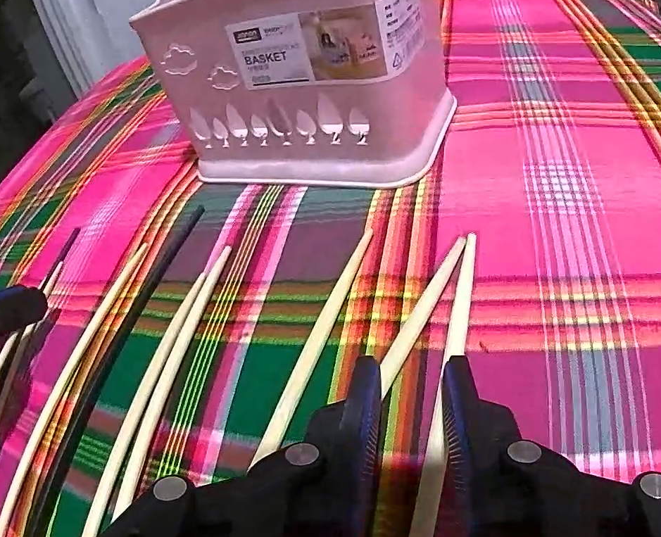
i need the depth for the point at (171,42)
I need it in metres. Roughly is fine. It's about 0.19 m away.
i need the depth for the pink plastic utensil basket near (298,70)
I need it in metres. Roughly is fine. It's about 0.17 m away.
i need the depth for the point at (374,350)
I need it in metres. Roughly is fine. It's about 0.15 m away.
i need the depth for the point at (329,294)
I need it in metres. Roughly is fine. It's about 0.17 m away.
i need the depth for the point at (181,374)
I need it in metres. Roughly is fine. It's about 0.16 m away.
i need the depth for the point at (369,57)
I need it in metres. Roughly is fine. It's about 0.16 m away.
